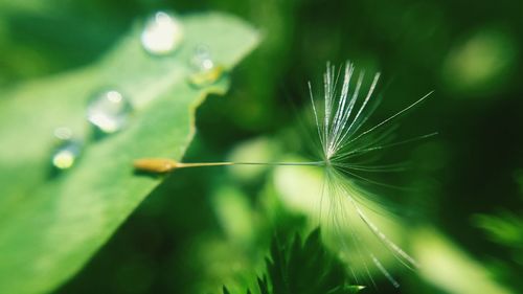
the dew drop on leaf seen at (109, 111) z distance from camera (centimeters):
6
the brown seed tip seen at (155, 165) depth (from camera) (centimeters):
5
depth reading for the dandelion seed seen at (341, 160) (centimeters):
5
